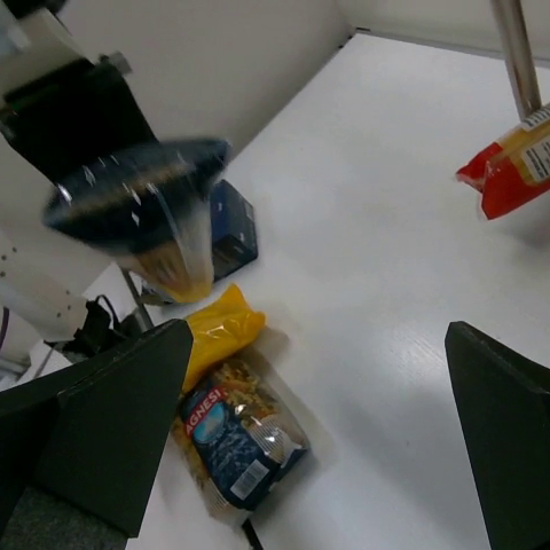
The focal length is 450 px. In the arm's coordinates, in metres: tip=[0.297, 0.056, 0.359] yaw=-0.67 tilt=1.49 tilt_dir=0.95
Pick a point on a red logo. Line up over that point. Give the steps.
Red logo: pixel (215, 394)
Going straight down, the gripper lands at: (511, 488)
Offset right in the image: about -0.312 m
Offset up in the image: about 0.117 m
Image right, in the arm's axes = (cos(yaw), sin(yaw)) = (cos(-0.67), sin(-0.67)) = (0.784, -0.621)
Image up, in the arm's axes = (-sin(yaw), cos(yaw)) = (0.621, 0.784)
Move = offset right * image right + offset up * image up = -0.312 * (0.784, -0.621) + 0.117 * (0.621, 0.784) = (-0.172, 0.285) m
Target = tip + move = (0.297, 0.056) + (-0.172, 0.285) = (0.125, 0.341) m
Length of the move = sqrt((-0.172)^2 + 0.285^2) = 0.333 m
Lined up before moving (within 0.02 m)? 0.333 >= 0.02, so no
